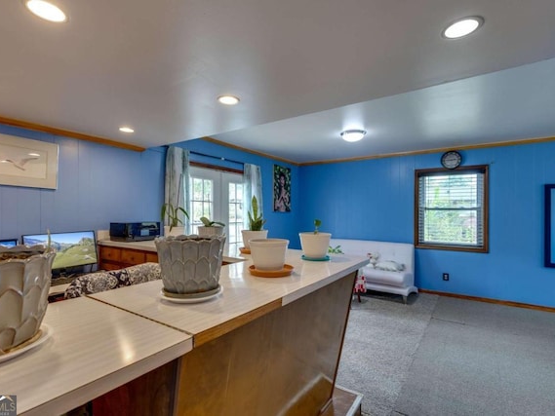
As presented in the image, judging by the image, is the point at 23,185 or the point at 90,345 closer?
the point at 90,345

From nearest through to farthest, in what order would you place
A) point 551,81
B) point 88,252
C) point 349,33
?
point 349,33, point 551,81, point 88,252

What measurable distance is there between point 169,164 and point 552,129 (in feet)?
15.3

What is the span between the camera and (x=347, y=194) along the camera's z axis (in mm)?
5581

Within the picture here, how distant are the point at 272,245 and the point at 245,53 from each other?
103 cm

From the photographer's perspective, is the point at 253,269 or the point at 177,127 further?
the point at 177,127

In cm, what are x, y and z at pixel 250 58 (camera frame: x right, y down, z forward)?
(-15, -79, 153)

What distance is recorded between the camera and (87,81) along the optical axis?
174 cm

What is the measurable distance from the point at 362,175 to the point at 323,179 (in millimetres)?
784

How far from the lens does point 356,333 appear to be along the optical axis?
10.6 ft

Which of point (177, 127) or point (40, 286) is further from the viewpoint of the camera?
point (177, 127)

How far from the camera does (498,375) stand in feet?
8.02

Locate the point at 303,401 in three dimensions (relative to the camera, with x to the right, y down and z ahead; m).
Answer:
(0.12, 0.88, 1.33)

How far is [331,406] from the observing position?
5.34 feet

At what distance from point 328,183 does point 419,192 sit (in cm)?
163

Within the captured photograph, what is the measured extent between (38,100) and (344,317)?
2.53m

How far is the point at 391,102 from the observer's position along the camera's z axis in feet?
8.98

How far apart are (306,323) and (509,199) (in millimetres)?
4447

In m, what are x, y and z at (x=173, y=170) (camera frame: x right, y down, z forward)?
(-1.29, -0.47, 3.54)

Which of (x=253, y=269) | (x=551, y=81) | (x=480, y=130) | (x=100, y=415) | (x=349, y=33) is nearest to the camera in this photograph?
(x=100, y=415)

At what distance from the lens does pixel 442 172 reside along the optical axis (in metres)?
4.73

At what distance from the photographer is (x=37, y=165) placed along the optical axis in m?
2.58

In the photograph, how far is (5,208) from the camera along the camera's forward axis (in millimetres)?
2416
